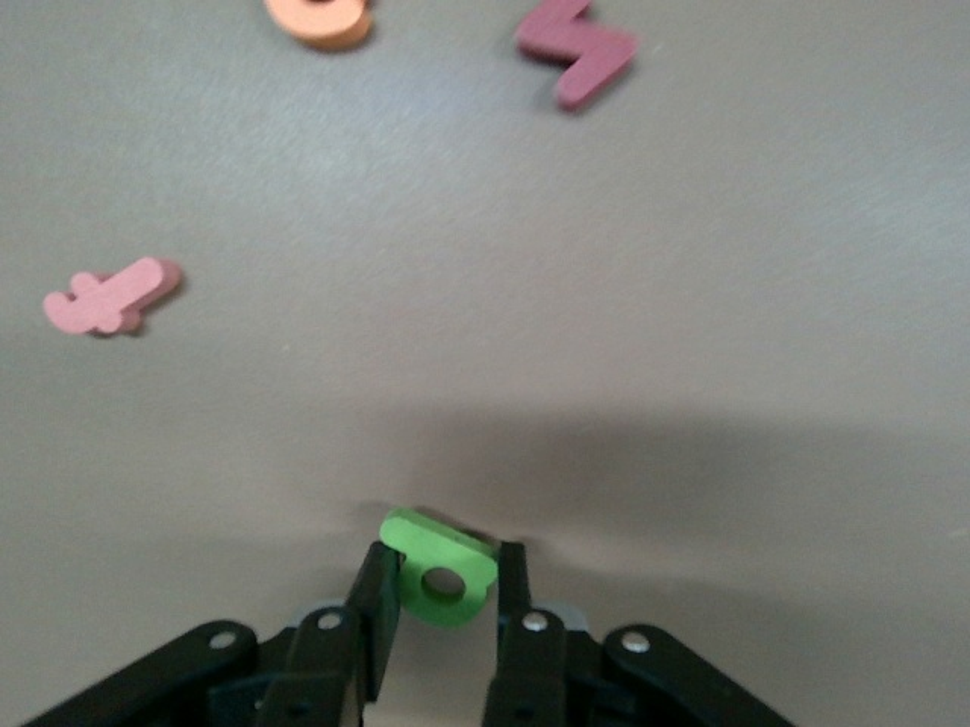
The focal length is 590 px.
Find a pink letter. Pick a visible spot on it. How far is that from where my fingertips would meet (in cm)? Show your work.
Where the fingertips would meet: pixel (450, 579), depth ≈ 16.4 cm
Pink letter: pixel (111, 296), depth ≈ 15.4 cm
Forward = object depth - fingertip depth = 15.4 - 16.4 = -1.0 cm
Right of the fingertips ≈ -8.9 cm
Down from the fingertips ≈ -7.8 cm
Distance = √(forward² + right² + down²) = √((-1.0)² + (-8.9)² + (-7.8)²) = 11.9 cm
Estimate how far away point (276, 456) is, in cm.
16.6
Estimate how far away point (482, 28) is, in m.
0.152
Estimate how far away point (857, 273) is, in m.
0.156
